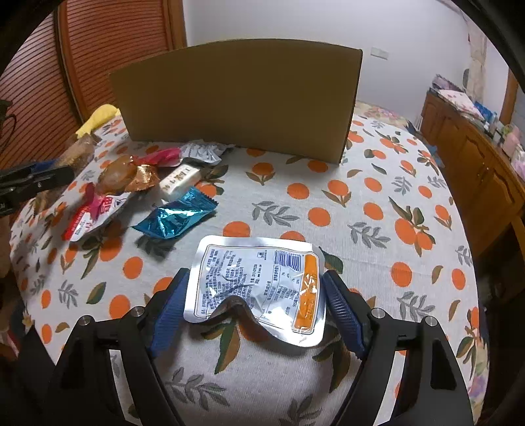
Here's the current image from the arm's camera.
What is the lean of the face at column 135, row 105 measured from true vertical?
Approx. 2 degrees.

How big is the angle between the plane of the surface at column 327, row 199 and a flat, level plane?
Approx. 0 degrees.

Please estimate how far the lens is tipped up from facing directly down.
Approx. 40 degrees.

